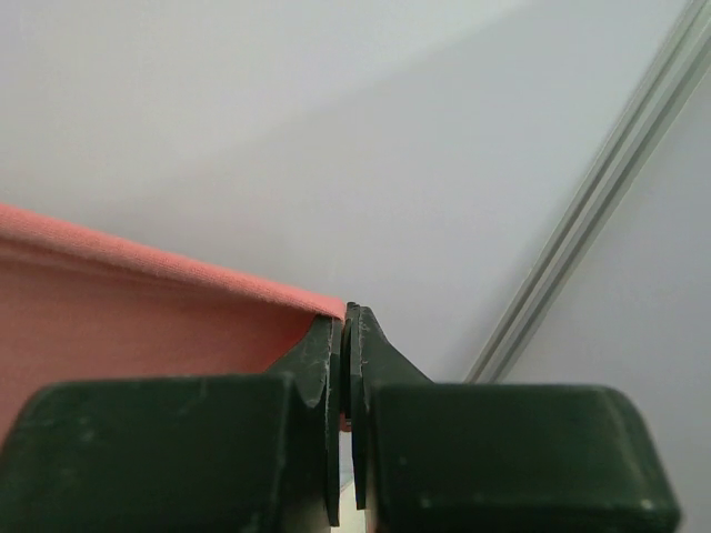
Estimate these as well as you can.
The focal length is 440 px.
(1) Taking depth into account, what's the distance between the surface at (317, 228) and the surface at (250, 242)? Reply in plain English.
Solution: Around 6.9 centimeters, point to point.
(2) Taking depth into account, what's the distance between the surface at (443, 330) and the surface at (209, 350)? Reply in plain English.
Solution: Around 43.0 centimeters, point to point.
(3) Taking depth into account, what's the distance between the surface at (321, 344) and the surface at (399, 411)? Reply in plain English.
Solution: Around 7.1 centimeters, point to point.
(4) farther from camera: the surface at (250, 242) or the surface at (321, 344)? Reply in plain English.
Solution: It's the surface at (250, 242).
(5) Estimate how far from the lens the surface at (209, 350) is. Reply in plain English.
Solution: Around 15.7 centimeters.
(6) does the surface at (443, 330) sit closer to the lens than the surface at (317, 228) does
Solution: No
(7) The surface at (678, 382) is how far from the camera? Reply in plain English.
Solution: Somewhere near 37.1 centimeters.
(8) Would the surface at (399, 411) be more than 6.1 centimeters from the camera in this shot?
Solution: No
